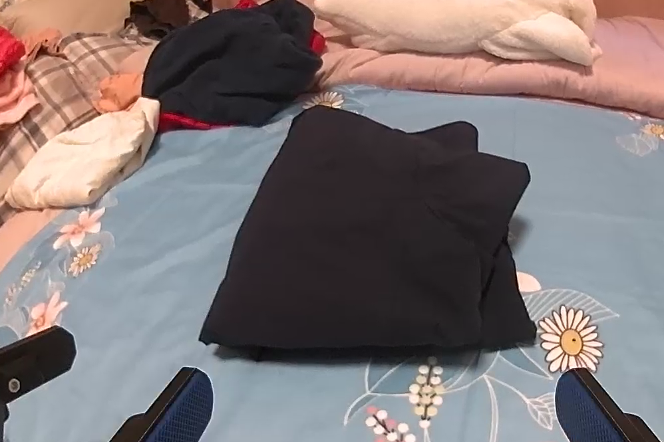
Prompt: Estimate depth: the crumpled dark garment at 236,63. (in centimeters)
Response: The crumpled dark garment at 236,63 sits about 60.0 cm away.

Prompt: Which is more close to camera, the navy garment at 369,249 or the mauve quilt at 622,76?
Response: The navy garment sits closer.

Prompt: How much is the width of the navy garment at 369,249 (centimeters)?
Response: That'd be about 23.4 cm.

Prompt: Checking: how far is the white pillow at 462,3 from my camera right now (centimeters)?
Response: Maybe 56.8 cm.

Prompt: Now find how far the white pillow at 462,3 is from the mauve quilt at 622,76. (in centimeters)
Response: approx 29.2 cm

